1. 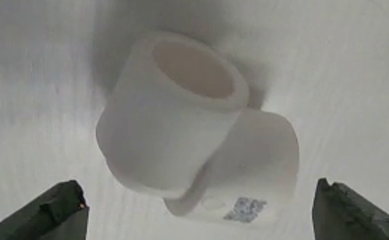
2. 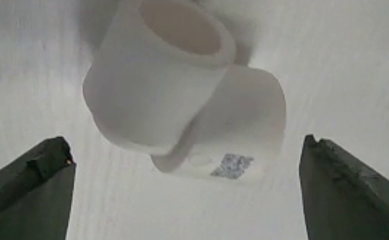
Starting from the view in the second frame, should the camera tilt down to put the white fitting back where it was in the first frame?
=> no
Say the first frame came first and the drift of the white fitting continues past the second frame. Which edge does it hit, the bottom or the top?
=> the top
